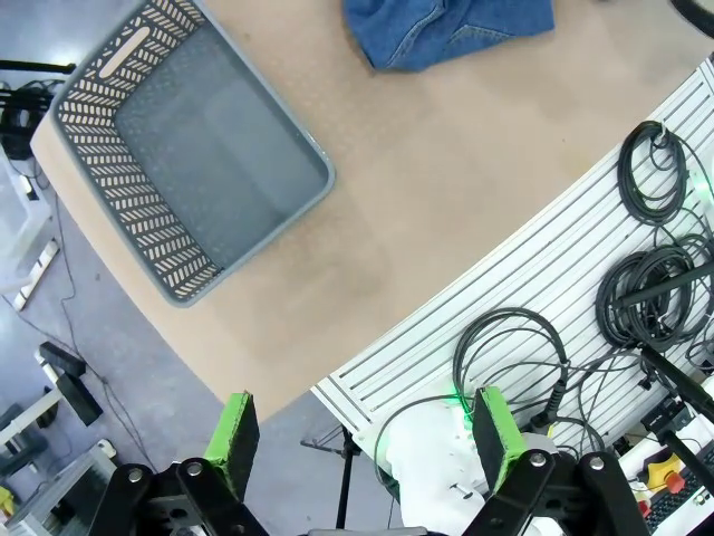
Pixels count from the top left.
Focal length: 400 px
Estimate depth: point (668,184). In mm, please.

Roughly 570 millimetres.

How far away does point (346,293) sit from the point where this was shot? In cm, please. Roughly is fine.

Its depth is about 51 centimetres.

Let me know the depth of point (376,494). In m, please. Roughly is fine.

That's 1.66 metres.

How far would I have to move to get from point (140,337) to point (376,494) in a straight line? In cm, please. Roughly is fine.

Roughly 126 centimetres.

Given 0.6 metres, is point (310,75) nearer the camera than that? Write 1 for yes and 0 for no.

1

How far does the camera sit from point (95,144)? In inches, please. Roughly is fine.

Approximately 16 inches.

